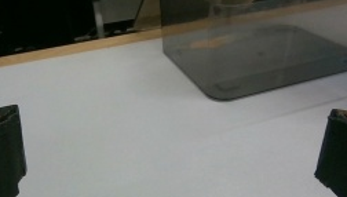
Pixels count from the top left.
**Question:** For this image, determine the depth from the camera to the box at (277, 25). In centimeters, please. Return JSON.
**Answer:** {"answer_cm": 29.2}

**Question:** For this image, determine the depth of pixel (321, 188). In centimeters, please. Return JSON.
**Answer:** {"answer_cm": 22.1}

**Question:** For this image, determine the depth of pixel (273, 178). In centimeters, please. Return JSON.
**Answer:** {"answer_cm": 22.9}

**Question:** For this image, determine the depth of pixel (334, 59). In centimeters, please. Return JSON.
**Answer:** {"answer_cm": 34.7}

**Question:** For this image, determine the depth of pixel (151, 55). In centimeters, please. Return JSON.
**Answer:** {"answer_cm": 42.3}

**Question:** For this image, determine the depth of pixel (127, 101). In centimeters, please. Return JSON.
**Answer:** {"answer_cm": 32.4}

